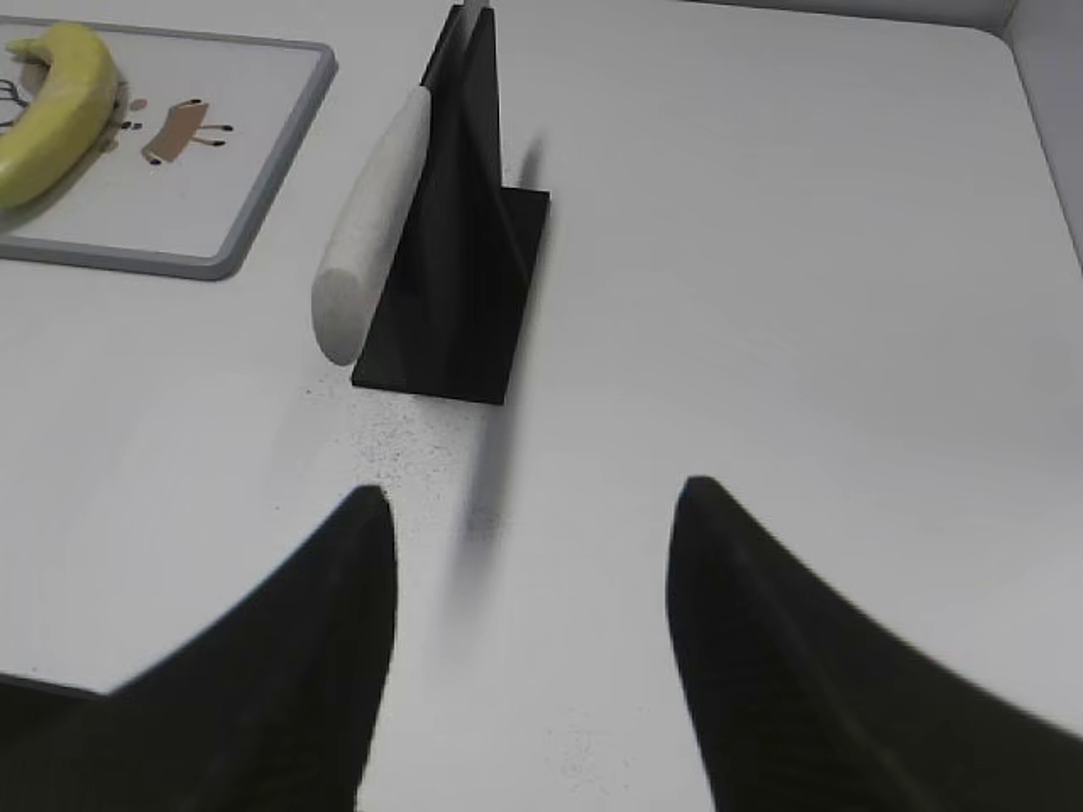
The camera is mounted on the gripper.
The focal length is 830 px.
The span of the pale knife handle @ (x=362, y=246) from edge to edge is 2.2 centimeters.
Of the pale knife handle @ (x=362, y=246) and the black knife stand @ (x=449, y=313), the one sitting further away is the black knife stand.
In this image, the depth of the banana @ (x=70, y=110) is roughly 50.3 centimeters.
